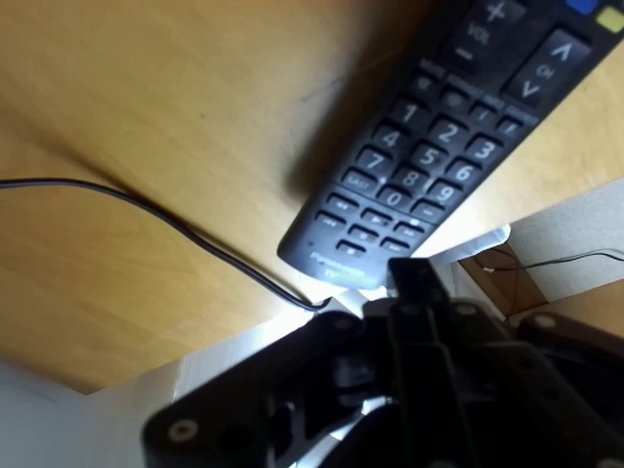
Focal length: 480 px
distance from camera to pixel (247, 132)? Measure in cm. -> 18.2 centimetres
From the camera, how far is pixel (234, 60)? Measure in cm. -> 16.1 centimetres
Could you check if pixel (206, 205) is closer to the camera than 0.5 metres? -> yes
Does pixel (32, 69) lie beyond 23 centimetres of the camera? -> no
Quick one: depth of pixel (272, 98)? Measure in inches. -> 6.7 inches
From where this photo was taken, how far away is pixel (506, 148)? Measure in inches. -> 6.2 inches
